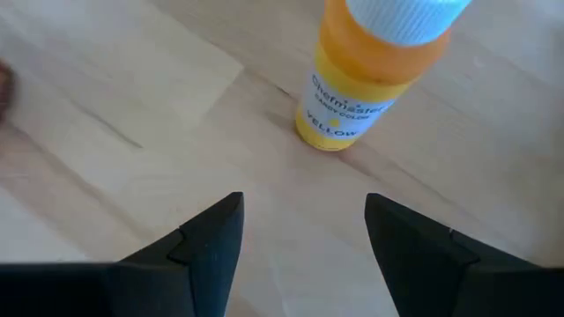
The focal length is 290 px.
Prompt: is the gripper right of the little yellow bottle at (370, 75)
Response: Nope.

